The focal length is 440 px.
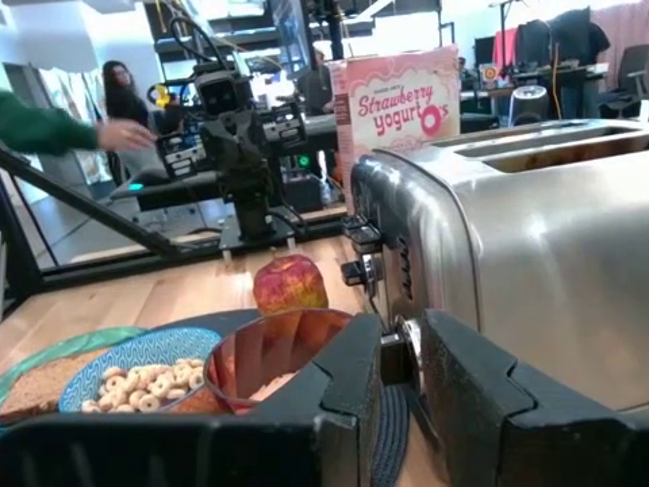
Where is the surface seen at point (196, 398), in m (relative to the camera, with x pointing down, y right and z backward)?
(0.111, -0.090, -0.319)

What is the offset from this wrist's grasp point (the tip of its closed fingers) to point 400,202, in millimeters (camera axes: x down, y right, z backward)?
(-46, 31, -178)

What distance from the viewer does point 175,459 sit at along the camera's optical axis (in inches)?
1.45

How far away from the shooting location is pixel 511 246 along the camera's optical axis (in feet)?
0.751

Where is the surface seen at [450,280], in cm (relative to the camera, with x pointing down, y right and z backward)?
(2.1, 7.0, -23.6)

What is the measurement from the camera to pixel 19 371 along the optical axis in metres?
0.461

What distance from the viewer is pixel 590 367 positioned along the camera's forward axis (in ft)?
0.813

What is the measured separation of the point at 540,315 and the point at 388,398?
167 mm

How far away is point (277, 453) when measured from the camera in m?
0.036

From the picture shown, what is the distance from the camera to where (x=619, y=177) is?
0.778 ft

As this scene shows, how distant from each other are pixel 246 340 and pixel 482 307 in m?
0.145

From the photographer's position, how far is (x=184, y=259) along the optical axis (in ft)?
2.456

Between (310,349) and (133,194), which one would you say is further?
(133,194)

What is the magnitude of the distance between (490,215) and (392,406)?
0.631 ft

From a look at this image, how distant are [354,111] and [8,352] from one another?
0.518 metres

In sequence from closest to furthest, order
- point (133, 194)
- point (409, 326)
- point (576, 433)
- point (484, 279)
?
point (576, 433) → point (484, 279) → point (409, 326) → point (133, 194)

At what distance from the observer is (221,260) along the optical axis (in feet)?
2.445

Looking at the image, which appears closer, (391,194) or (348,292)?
(391,194)

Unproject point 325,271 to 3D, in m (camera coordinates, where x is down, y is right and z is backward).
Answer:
(0.040, 0.003, -0.633)

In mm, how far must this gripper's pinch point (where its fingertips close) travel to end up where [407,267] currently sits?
169

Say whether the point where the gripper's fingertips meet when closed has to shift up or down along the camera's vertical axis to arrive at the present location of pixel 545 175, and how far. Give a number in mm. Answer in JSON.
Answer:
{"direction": "up", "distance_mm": 59}

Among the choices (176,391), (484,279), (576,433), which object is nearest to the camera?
(576,433)

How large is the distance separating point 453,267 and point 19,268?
70.9 centimetres

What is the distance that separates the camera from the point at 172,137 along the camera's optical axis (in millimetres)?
576

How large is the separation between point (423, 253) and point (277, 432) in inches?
8.50

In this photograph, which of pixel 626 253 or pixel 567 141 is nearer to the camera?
pixel 626 253

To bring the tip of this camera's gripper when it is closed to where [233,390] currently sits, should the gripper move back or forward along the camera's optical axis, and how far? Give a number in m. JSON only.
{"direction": "forward", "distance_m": 0.159}
